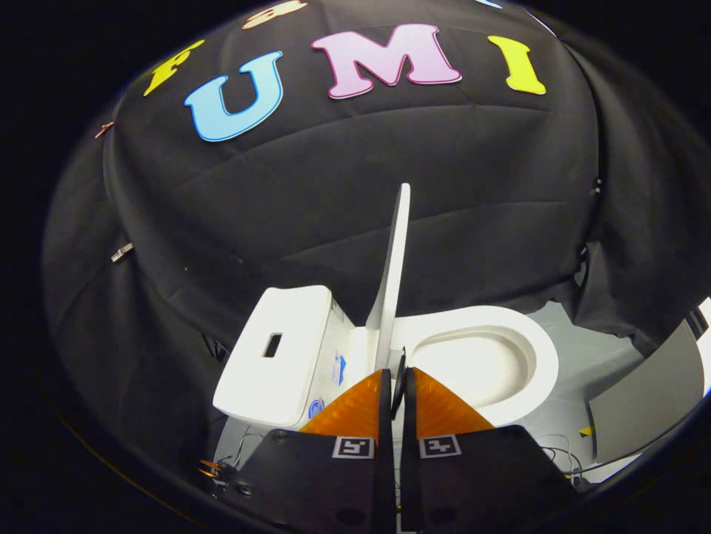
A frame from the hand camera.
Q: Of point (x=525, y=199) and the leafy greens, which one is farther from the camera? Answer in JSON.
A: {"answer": null}
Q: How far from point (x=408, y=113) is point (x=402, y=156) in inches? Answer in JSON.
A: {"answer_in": 5.9}
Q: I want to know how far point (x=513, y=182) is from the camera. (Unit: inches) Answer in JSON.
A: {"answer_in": 23.6}
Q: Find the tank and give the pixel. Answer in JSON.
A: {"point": [279, 349]}
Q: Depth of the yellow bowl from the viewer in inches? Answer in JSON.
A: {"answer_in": null}
